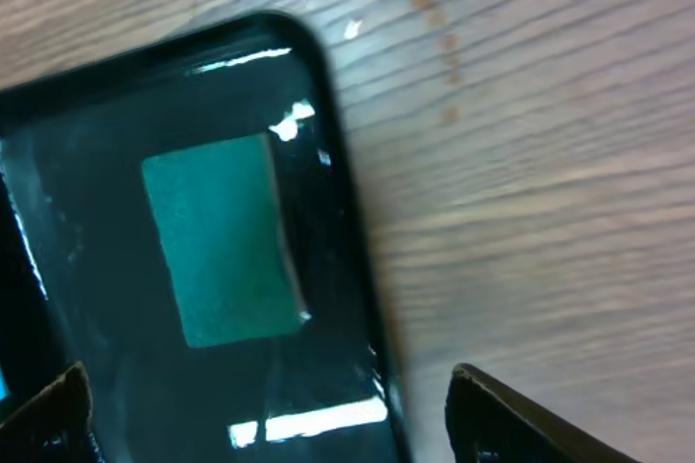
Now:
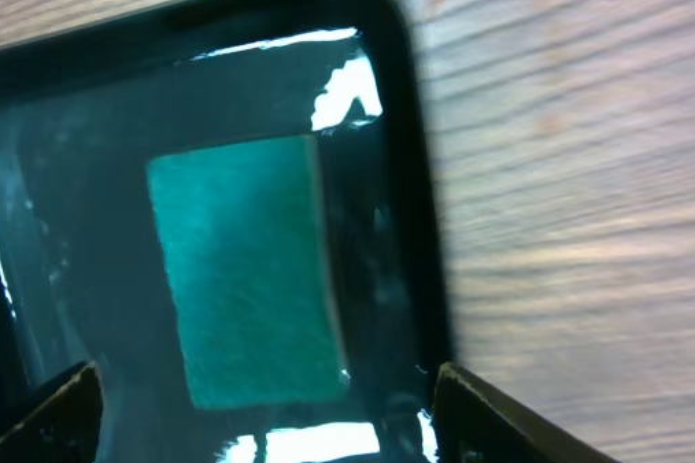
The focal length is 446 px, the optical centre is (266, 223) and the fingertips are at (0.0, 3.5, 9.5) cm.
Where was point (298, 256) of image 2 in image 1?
[257, 227]
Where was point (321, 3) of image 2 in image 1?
[263, 31]
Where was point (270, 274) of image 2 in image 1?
[238, 239]
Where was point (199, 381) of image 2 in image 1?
[191, 326]
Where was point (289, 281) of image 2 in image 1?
[253, 245]
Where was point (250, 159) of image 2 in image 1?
[219, 155]
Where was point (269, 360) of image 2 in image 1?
[242, 306]
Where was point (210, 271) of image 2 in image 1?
[193, 240]
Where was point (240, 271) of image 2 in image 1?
[216, 239]
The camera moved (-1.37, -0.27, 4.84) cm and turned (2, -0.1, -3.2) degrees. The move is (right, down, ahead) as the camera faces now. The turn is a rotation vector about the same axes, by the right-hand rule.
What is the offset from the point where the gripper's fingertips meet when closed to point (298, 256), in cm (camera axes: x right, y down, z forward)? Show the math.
Same point in image 1: (257, 227)
Lens distortion: small
Without the rotation = (257, 227) rotated by (-2, 0.1, 3.2) degrees = (257, 242)
Shift in x = 257 − 298 = -41 px
Pixels from centre = 257 − 266 = -9 px
Depth = (focal length × move right − pixels from centre × move ahead) ÷ shift = (446 × (-1.37) − (-9) × 4.84) ÷ (-41) = (-611.02 − (-43.56)) ÷ (-41) = -567.46 ÷ (-41) = 13.8 cm
Right of the camera = (x − centre x) × depth ÷ focal length = (298 − 266) × 13.8 ÷ 446 = 1.0 cm
Down from the camera = (y − centre y) × depth ÷ focal length = (256 − 223) × 13.8 ÷ 446 = 1.0 cm
Offset = (right, down, depth) − fingertips = (1.0, 1.0, 13.8) − (0.0, 3.5, 9.5) = (1.0, -2.5, 4.3) cm
If I closed now, would that point be between the fingertips? no
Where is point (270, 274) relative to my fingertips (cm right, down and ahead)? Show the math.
Same point in image 1: (238, 239)
Lens distortion: small
Without the rotation = (238, 239) rotated by (-2, 0.1, 3.2) degrees = (237, 253)
Shift in x = 237 − 270 = -33 px
Pixels from centre = 237 − 266 = -29 px
Depth = (focal length × move right − pixels from centre × move ahead) ÷ shift = (446 × (-1.37) − (-29) × 4.84) ÷ (-33) = (-611.02 − (-140.36)) ÷ (-33) = -470.66 ÷ (-33) = 14.3 cm
Right of the camera = (x − centre x) × depth ÷ focal length = (270 − 266) × 14.3 ÷ 446 = 0.1 cm
Down from the camera = (y − centre y) × depth ÷ focal length = (274 − 223) × 14.3 ÷ 446 = 1.6 cm
Offset = (right, down, depth) − fingertips = (0.1, 1.6, 14.3) − (0.0, 3.5, 9.5) = (0.1, -1.9, 4.8) cm
If I closed now, would that point be between the fingertips? no
